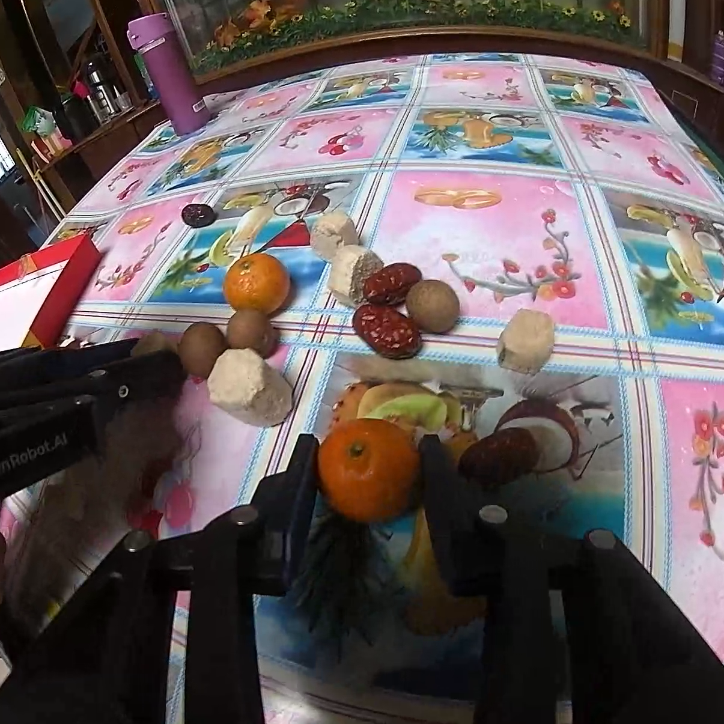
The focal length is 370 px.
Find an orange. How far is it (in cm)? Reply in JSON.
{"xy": [367, 459], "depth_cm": 9.8}
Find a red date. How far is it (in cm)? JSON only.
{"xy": [384, 329], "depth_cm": 14.6}
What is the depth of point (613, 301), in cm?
14.9
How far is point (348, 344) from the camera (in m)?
0.16
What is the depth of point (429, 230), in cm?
19.7
